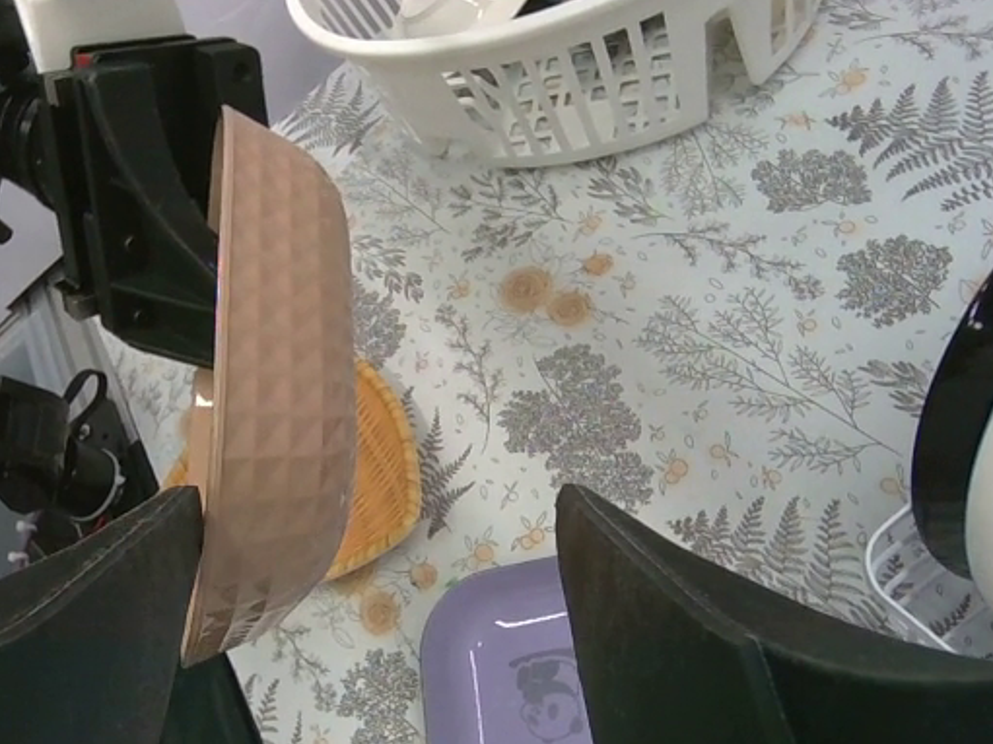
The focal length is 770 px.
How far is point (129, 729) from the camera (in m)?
0.108
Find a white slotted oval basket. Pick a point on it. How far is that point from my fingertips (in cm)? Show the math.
Where the fingertips would meet: pixel (378, 501), depth ≈ 14.9 cm
White slotted oval basket: pixel (599, 74), depth ≈ 49.4 cm
Ahead = object depth - fingertip depth = 49.4 - 14.9 = 34.5 cm
Right of the fingertips ≈ 14.1 cm
Down from the fingertips ≈ -23.3 cm
Total distance = √(ahead² + right² + down²) = √(34.5² + 14.1² + (-23.3)²) = 44.0 cm
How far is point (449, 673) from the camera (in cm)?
46.3
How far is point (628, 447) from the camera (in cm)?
48.2
